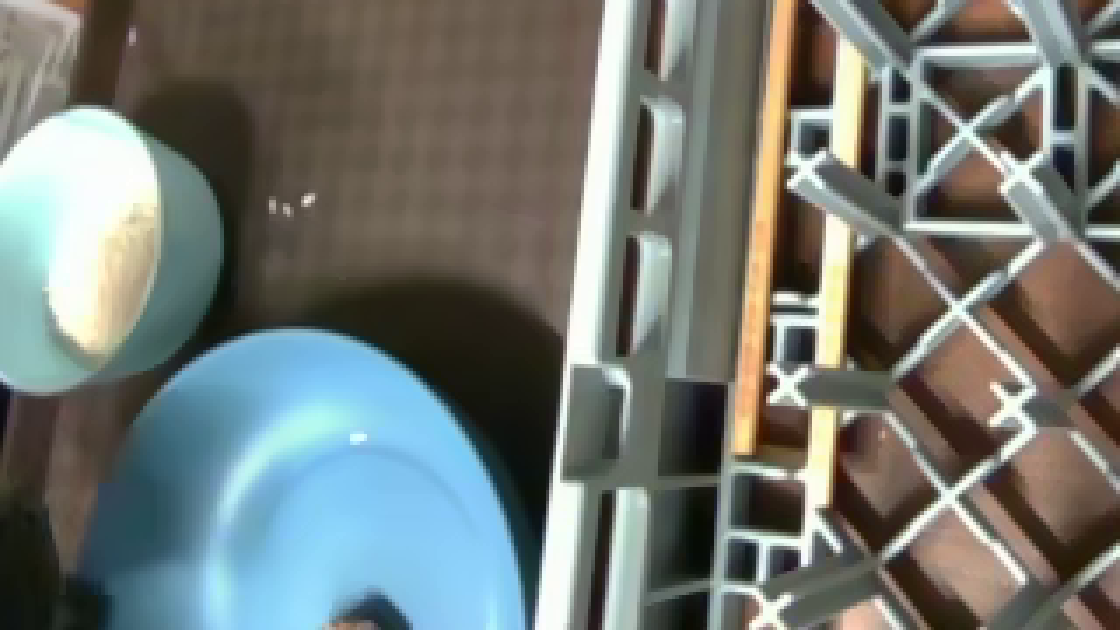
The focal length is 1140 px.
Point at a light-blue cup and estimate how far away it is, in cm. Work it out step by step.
Pixel: (85, 145)
Edge pixels: (94, 110), (94, 383)
Span in pixels = 383 − 110 = 273 px
Physical span ≈ 11.5 cm
Distance from the camera = focal length × physical span ÷ span in pixels = 1140 × 11.5 ÷ 273 = 48.0 cm
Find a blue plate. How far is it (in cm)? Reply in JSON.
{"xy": [295, 512], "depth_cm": 44.1}
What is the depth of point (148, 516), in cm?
43.4
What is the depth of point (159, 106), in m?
0.531
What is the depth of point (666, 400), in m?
0.332
